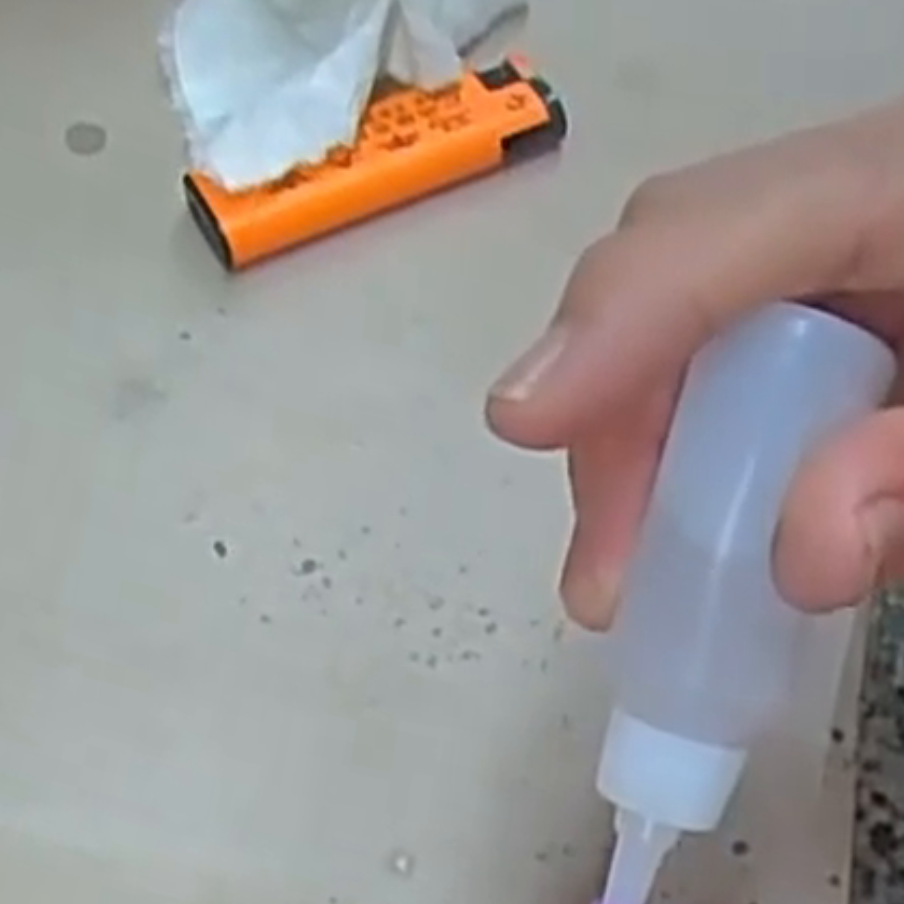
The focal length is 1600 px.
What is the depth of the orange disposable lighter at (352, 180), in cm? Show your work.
Edge pixels: (200, 224), (551, 88)
Real size: about 8.0 cm
Size in the image = sqrt((551 - 200)^2 + (224 - 88)^2) = 376 px
Depth = focal length * real size / size in the image = 1600 * 8.0 / 376 = 34.0 cm
